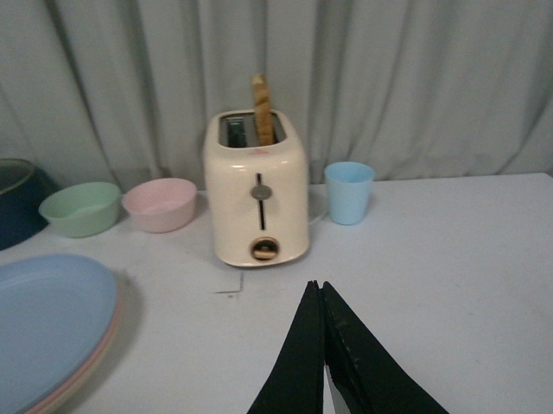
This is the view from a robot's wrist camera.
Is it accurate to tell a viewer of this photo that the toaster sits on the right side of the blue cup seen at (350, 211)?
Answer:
No.
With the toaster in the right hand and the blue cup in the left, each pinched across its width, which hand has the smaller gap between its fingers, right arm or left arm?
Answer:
Left arm.
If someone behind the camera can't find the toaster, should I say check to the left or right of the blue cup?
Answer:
Left.
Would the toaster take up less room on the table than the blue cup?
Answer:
No.
